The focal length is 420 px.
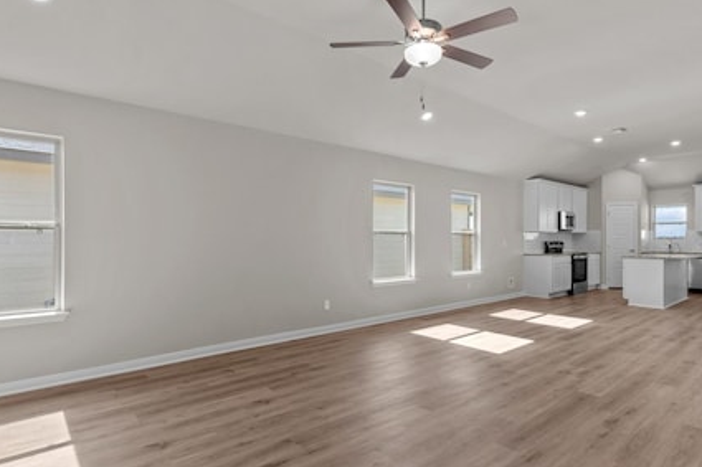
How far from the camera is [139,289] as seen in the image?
174 inches

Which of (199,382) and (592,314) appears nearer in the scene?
(199,382)

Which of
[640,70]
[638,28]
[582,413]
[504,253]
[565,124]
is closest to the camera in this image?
[582,413]

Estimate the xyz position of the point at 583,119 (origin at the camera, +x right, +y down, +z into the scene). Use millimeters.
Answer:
(3615, -1751, 6264)

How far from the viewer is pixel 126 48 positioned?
12.1ft

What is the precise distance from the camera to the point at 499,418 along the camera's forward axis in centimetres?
288

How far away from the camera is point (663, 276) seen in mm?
7007

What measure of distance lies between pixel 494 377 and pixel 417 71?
3253 millimetres

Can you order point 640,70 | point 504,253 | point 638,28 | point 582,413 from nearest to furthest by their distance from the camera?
point 582,413
point 638,28
point 640,70
point 504,253

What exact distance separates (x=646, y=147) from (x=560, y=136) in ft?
7.56

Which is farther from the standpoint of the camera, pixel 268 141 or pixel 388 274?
pixel 388 274

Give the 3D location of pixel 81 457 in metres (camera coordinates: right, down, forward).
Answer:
(-1.56, 1.33, 2.63)

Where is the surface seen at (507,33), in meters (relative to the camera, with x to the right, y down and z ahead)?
(1.40, -1.76, 3.66)

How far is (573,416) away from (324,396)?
187 centimetres

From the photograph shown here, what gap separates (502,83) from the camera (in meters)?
4.83

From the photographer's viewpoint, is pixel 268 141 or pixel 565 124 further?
pixel 565 124

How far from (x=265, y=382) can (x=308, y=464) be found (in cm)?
154

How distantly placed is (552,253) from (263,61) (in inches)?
311

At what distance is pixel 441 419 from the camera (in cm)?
290

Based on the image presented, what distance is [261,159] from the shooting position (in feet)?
17.2

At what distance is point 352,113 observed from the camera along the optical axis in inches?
206

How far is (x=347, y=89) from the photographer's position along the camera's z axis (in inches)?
188

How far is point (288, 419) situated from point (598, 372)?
2.88 m
